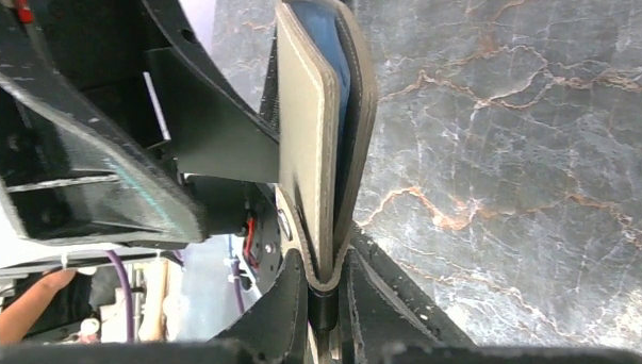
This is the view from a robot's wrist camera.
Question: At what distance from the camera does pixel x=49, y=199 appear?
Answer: 18.0 centimeters

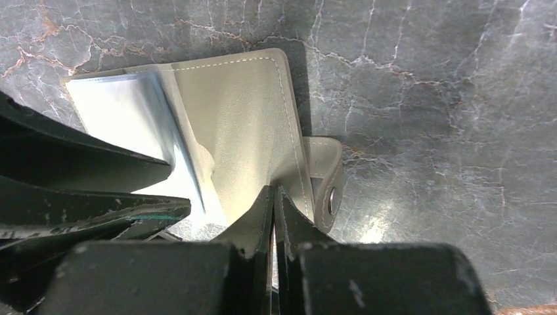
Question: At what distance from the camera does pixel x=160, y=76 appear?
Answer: 15.1 centimeters

